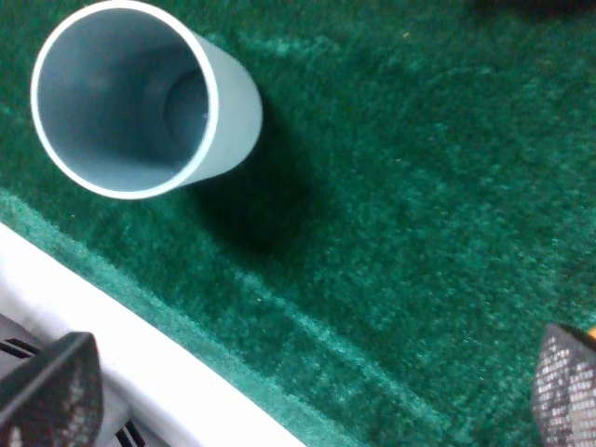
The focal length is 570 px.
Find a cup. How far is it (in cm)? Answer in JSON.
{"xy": [145, 111], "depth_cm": 30.5}
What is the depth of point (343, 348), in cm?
32.8
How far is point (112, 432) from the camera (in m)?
0.436
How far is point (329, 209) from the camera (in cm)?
31.4
